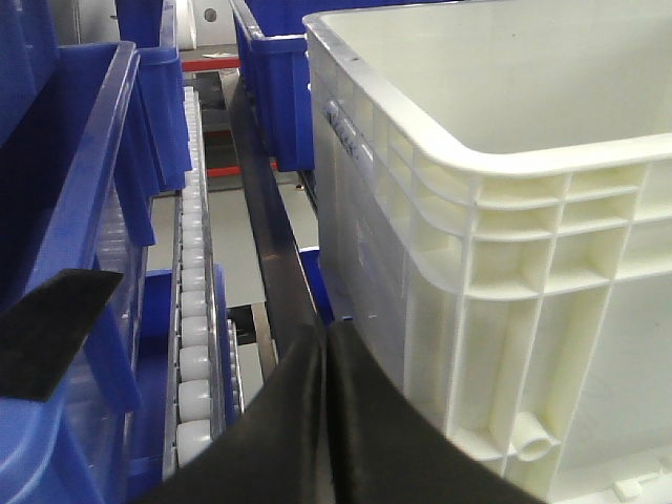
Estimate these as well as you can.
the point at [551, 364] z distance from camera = 0.225 m
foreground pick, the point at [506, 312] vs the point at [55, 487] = the point at [55, 487]
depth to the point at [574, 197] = 0.172 m
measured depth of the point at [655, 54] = 0.463 m
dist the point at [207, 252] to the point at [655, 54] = 0.458 m
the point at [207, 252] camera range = 0.541 m
